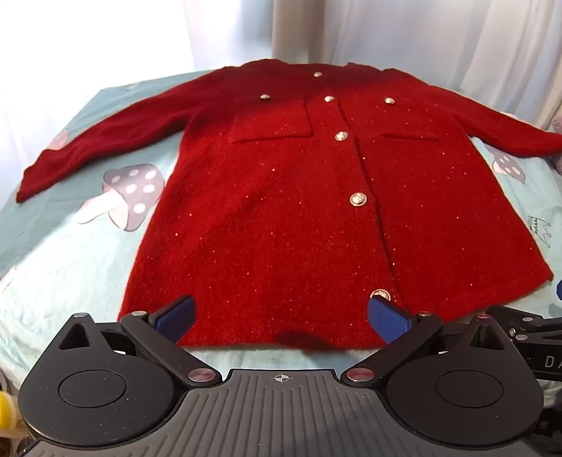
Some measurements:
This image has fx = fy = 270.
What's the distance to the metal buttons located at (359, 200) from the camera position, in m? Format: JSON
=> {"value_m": 0.284}
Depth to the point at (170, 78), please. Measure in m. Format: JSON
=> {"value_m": 0.564}
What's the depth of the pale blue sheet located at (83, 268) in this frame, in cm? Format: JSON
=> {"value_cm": 26.3}
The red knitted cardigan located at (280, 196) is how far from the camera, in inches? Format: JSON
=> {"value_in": 11.9}
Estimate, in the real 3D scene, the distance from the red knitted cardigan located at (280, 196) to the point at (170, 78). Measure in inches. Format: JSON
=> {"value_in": 20.6}
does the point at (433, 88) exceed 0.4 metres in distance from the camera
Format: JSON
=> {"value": true}
